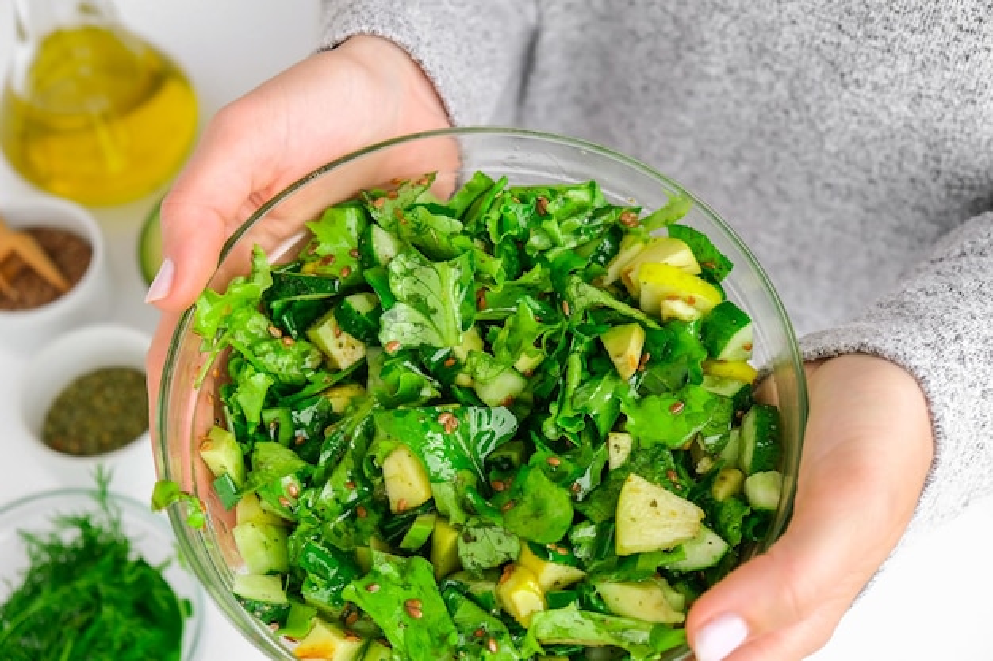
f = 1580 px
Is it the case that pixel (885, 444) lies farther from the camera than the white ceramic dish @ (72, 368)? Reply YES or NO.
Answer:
NO.
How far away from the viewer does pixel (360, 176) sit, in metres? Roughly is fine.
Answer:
About 0.57 m.
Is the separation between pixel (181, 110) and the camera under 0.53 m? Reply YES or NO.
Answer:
NO.
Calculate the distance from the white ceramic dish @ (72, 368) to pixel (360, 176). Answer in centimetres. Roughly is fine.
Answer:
About 20 cm.
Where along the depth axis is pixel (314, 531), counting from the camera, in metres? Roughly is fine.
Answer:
About 0.52 m.
